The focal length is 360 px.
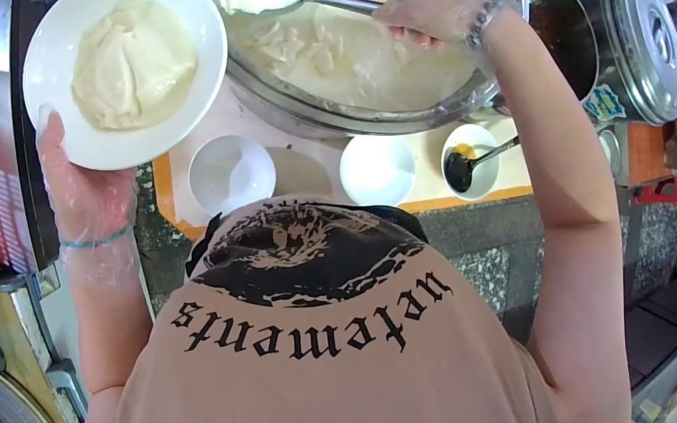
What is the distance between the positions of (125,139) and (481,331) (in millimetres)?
305

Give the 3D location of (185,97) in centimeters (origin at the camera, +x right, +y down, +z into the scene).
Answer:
(-12.1, -9.3, 26.3)

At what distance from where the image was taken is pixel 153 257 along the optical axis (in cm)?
134.0

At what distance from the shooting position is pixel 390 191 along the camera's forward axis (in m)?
0.807

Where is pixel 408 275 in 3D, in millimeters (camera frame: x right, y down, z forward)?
(50, 45, 251)

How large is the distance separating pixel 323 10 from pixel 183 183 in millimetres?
523

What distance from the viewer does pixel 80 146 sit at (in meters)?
0.247

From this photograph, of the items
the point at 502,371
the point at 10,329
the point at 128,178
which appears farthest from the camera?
the point at 10,329

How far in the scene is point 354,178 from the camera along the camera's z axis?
772mm

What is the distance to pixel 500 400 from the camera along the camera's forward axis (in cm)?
18.0

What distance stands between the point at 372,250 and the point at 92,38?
299mm

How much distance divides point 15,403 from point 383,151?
1064 mm

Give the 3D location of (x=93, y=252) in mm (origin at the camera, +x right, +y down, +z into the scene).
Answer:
(-188, 34, 233)

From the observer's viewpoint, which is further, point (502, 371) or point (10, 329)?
point (10, 329)

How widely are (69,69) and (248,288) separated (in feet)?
0.807

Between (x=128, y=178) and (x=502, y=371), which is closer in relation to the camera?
(x=502, y=371)

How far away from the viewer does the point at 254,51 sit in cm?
38.5

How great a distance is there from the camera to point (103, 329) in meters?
0.265

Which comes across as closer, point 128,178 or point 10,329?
point 128,178

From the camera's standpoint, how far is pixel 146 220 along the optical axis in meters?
1.296

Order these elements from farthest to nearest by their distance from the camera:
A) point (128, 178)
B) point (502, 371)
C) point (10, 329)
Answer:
point (10, 329), point (128, 178), point (502, 371)

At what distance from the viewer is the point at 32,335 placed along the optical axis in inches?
20.90

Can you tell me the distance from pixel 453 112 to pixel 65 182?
14.48 inches
